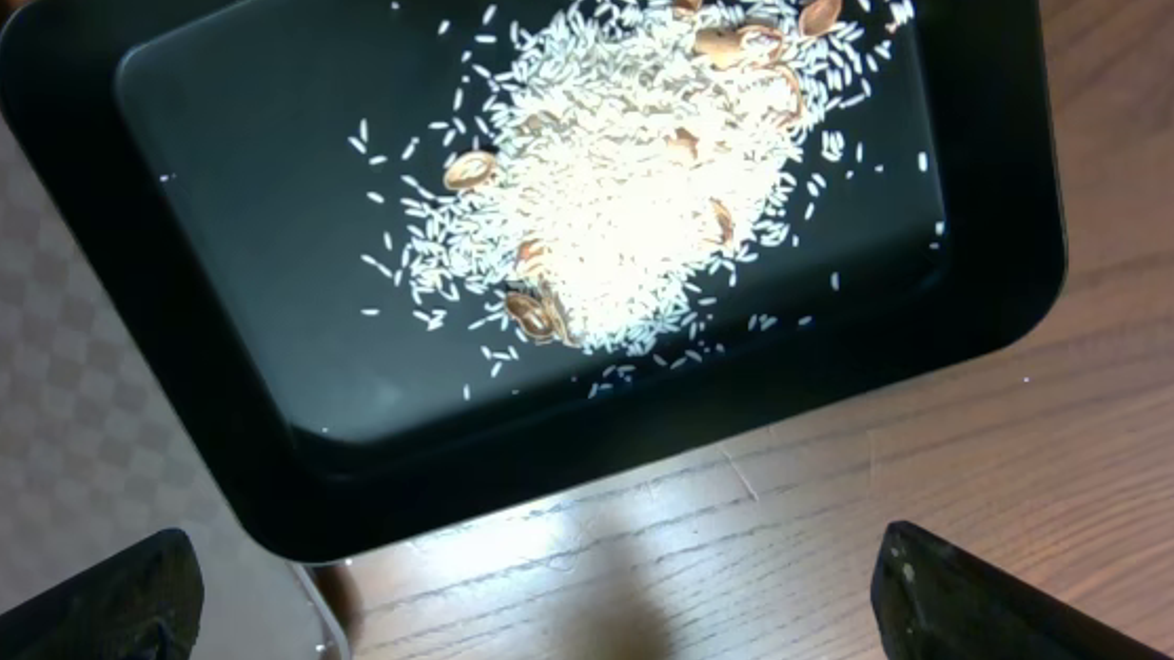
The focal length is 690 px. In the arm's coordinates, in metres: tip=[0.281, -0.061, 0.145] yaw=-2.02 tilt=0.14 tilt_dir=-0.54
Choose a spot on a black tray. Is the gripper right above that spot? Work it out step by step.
Black tray: at (194, 72)
Where the gripper would land: (519, 310)
Gap right in the image ≈ -0.105 m
Gap up in the image ≈ 0.079 m
Image right, in the arm's axes = (cos(yaw), sin(yaw)) = (cos(-2.02), sin(-2.02)) = (-0.434, -0.901)
Image up, in the arm's axes = (-sin(yaw), cos(yaw)) = (0.901, -0.434)
Move = gap right × image right + gap up × image up = -0.105 × (-0.434, -0.901) + 0.079 × (0.901, -0.434) = (0.117, 0.060) m
Target = tip + move = (0.281, -0.061) + (0.117, 0.060) = (0.398, -0.001) m
Distance to move = √(0.117² + 0.060²) = 0.131 m
Lined up (within 0.02 m)? 0.131 ≥ 0.02, so no
